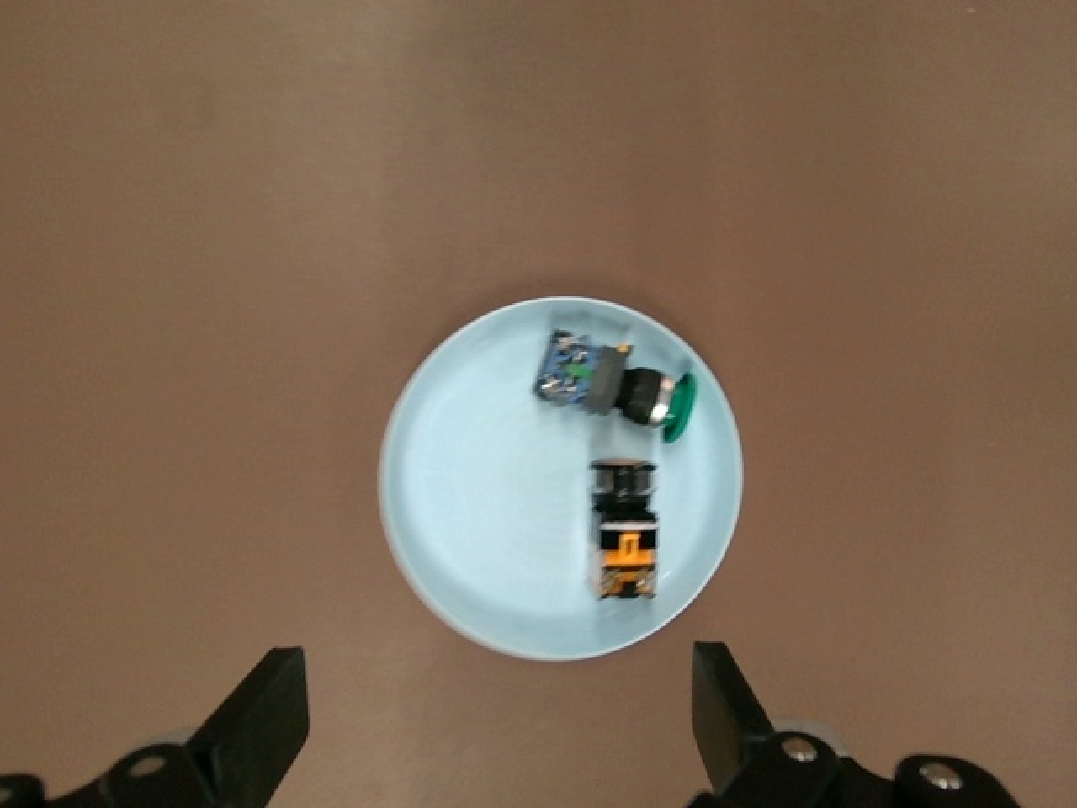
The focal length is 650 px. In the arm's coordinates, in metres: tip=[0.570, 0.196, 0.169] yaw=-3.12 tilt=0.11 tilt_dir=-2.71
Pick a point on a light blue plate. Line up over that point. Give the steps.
Light blue plate: pixel (483, 475)
Spot straight below the gripper: (492, 516)
Offset right in the picture ≈ -0.004 m
Offset up in the picture ≈ 0.022 m
Picture right, in the arm's axes = (cos(yaw), sin(yaw)) = (cos(-3.12), sin(-3.12)) = (-1.000, -0.022)
Picture up, in the arm's axes = (-sin(yaw), cos(yaw)) = (0.022, -1.000)
Move = offset right * picture right + offset up * picture up = -0.004 * (-1.000, -0.022) + 0.022 * (0.022, -1.000) = (0.004, -0.022) m
New position = tip + move = (0.570, 0.196) + (0.004, -0.022) = (0.574, 0.174) m
Length of the move = sqrt(0.004^2 + (-0.022)^2) = 0.022 m
Lined up before the move (within 0.02 m)? 0.022 >= 0.02, so no
